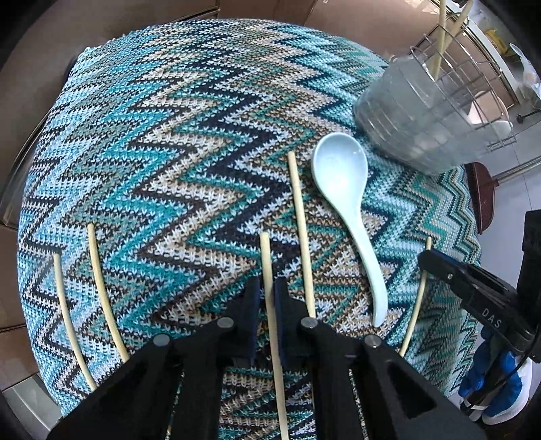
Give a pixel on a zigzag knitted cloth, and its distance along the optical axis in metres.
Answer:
(169, 135), 0.124 metres

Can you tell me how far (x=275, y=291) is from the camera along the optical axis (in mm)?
104

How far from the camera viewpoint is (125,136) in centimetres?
11.6

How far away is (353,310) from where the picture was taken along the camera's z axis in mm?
134

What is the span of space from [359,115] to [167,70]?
0.185 m

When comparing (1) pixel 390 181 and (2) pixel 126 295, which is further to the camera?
(1) pixel 390 181

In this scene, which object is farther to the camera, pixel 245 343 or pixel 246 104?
pixel 246 104

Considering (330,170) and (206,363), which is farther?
(330,170)

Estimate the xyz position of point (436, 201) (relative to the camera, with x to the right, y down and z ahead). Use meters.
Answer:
(0.197, -0.031, 0.183)

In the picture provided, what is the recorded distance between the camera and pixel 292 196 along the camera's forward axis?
139 millimetres

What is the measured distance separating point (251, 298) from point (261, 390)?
78mm

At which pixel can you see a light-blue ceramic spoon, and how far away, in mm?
(341, 189), 137 mm

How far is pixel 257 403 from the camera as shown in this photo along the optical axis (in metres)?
0.105

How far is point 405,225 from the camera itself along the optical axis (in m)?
0.161

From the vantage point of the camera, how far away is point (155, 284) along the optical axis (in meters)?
0.108

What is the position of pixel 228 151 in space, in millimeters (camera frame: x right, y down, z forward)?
(-27, -52, 133)

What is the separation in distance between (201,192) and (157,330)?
0.298 feet

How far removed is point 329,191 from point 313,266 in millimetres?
51

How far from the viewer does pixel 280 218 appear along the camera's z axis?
13.3 cm
